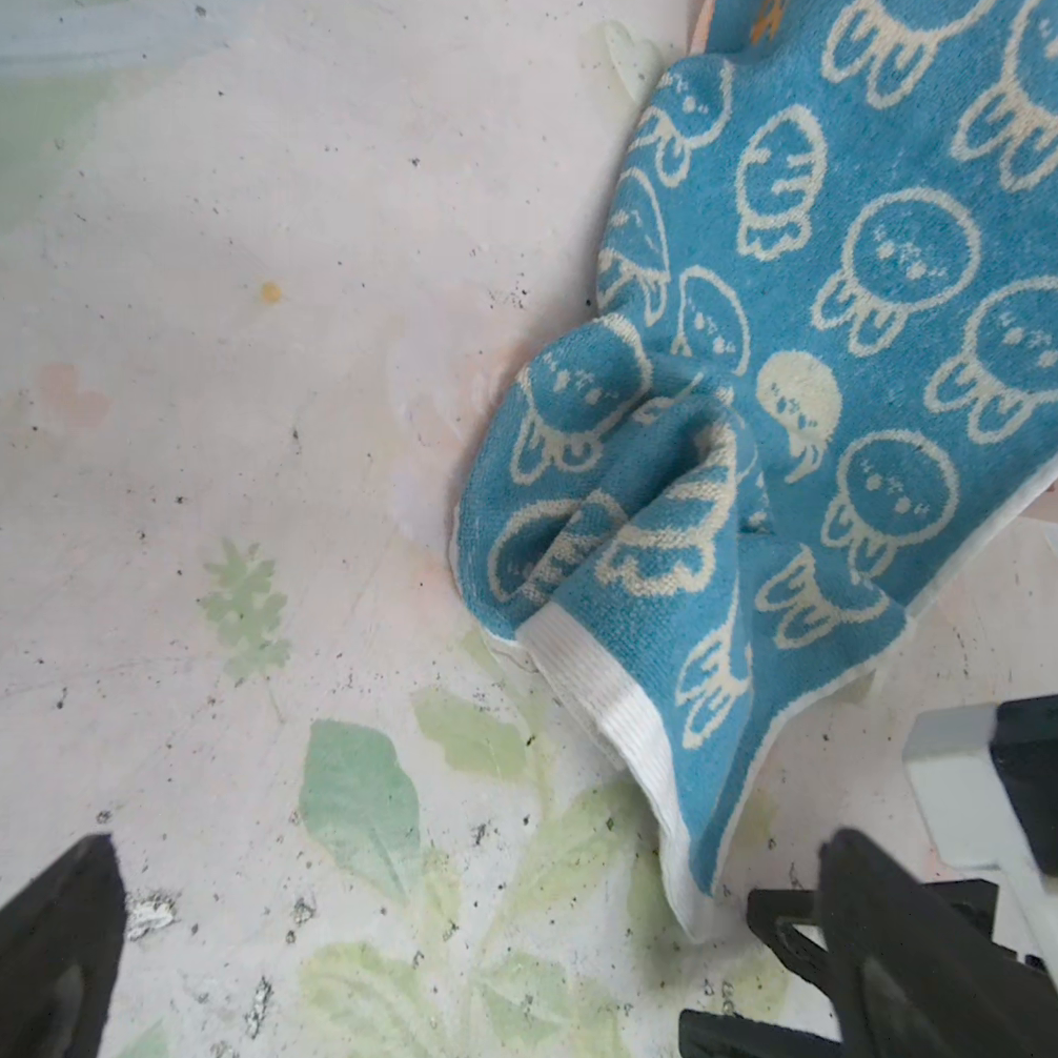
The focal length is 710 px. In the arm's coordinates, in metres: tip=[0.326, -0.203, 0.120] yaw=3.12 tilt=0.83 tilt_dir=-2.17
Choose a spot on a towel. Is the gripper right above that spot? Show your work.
Towel: pixel (890, 310)
Where the gripper would land: (253, 762)
Offset right in the image ≈ 0.250 m
Offset up in the image ≈ 0.156 m
Image right, in the arm's axes = (cos(yaw), sin(yaw)) = (cos(3.12), sin(3.12)) = (-1.000, 0.022)
Image up, in the arm's axes = (-sin(yaw), cos(yaw)) = (-0.022, -1.000)
Move = offset right * image right + offset up * image up = 0.250 * (-1.000, 0.022) + 0.156 * (-0.022, -1.000) = (-0.253, -0.150) m
New position = tip + move = (0.326, -0.203) + (-0.253, -0.150) = (0.073, -0.353) m
Length of the move = sqrt((-0.253)^2 + (-0.150)^2) = 0.294 m
Lined up (within 0.02 m)? 0.294 >= 0.02, so no
